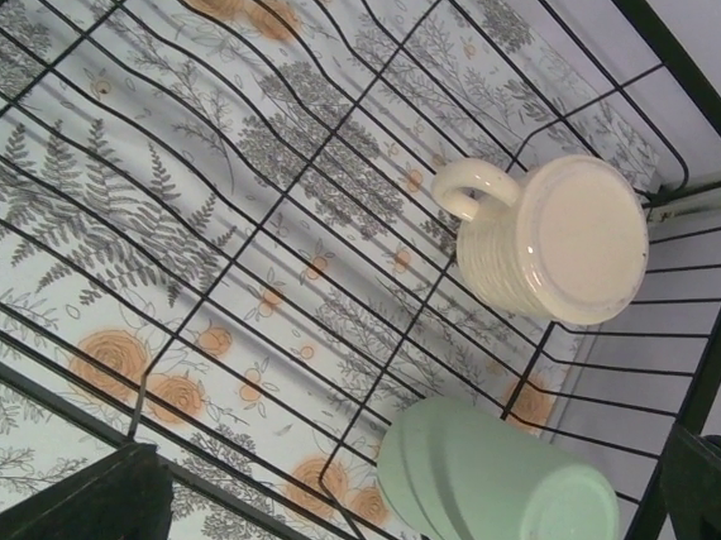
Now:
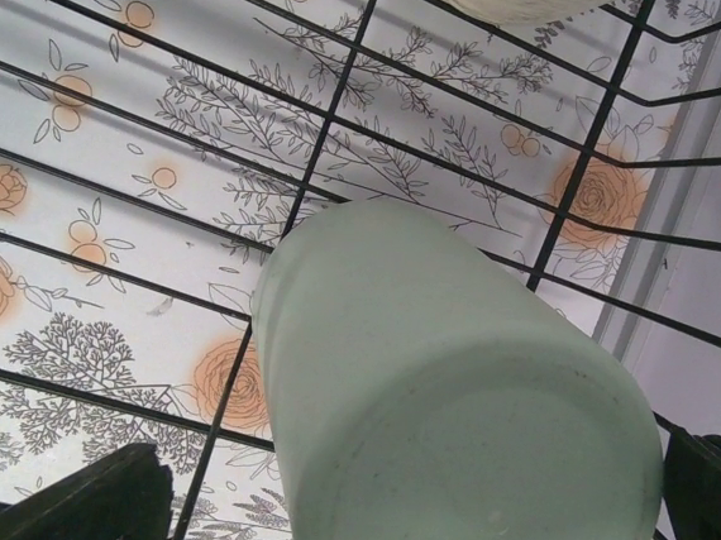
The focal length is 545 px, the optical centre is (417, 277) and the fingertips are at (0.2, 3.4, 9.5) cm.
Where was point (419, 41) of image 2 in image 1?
[451, 304]
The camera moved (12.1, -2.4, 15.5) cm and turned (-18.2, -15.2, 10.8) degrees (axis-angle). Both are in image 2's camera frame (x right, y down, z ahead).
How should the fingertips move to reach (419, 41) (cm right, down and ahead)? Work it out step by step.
In image 1: (451, 304)
Lens distortion: small
Corrected for the turn = (451, 304) rotated by (18.2, 15.2, -10.8) degrees = (595, 101)
Parallax in x = 595 − 419 = 176 px
Pixels from centre = 595 − 417 = 178 px
Depth = (focal length × move right − pixels from centre × move ahead) / parallax = (545 × 12.1 − 178 × 15.5) / 176 = (6594.5 − 2759) / 176 = 3835.5 / 176 = 21.8 cm
Right of the camera = (x − centre x) × depth / focal length = (419 − 417) × 21.8 / 545 = 0.1 cm
Down from the camera = (y − centre y) × depth / focal length = (41 − 277) × 21.8 / 545 = -9.4 cm
From the fingertips = (right, down, depth) − fingertips = (0.1, -9.4, 21.8) − (0.2, 3.4, 9.5) = (-0.1, -12.8, 12.3) cm
Between the fingers? no
